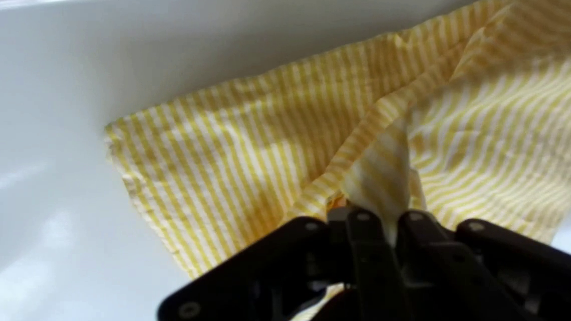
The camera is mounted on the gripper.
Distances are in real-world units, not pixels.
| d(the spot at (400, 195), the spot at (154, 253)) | 25.0 cm |
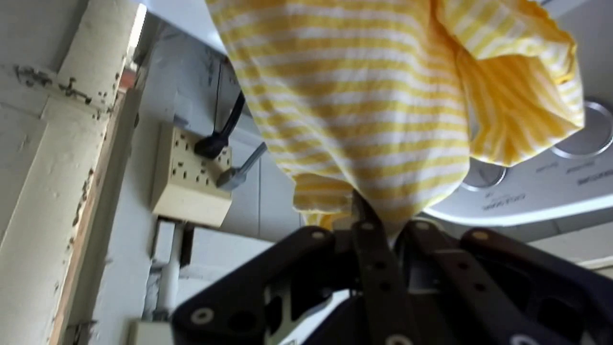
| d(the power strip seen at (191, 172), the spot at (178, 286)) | 13.4 cm |
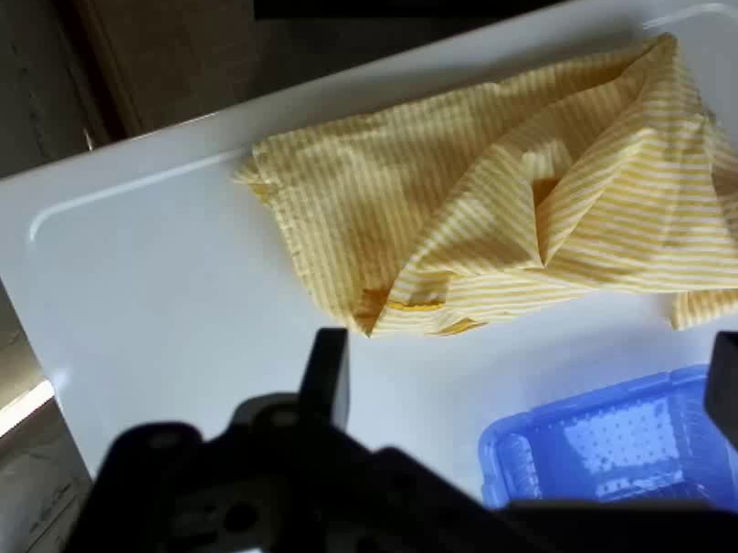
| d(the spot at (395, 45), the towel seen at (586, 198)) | 103.7 cm |
